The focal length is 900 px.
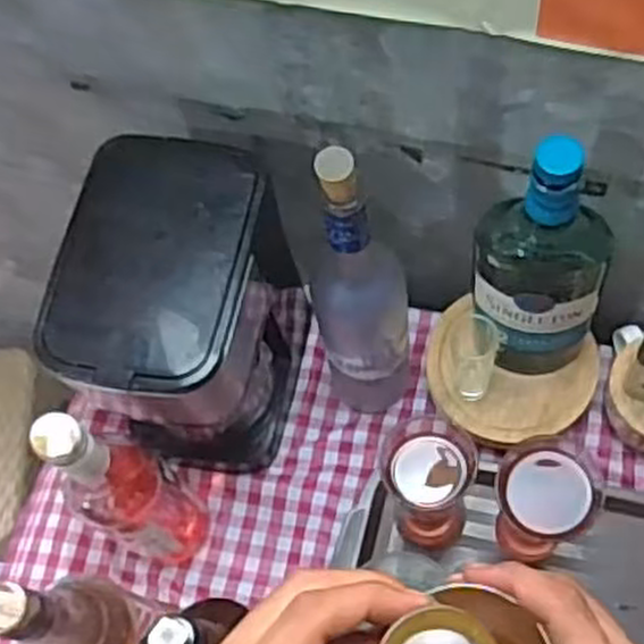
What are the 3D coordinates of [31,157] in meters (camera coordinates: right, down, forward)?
(-0.285, -0.162, 0.928)

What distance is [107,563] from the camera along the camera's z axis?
83.1cm

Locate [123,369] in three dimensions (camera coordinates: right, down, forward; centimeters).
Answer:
(-13.5, 3.3, 63.0)

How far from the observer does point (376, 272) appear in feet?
2.220

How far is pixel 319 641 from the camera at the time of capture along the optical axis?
31.3cm

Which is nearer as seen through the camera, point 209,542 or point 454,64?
point 454,64

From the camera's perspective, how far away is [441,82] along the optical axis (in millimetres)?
624

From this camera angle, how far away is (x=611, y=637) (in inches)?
13.82

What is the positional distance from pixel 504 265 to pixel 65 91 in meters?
0.409

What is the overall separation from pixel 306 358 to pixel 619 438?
1.021ft

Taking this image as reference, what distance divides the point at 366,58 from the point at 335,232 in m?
0.129

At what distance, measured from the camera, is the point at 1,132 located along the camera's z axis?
0.899m

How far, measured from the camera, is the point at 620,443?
809 mm

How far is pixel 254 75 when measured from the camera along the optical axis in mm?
688

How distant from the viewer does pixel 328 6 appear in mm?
590

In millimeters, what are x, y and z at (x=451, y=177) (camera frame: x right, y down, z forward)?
(106, -118, 730)

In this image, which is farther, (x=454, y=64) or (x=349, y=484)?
(x=349, y=484)

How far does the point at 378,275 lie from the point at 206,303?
0.130 meters

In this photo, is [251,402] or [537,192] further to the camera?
[251,402]

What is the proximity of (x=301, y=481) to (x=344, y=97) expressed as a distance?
362 mm

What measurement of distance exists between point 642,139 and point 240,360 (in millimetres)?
343

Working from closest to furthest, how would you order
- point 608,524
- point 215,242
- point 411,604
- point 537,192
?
point 411,604 < point 537,192 < point 215,242 < point 608,524

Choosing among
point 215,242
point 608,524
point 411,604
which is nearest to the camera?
point 411,604
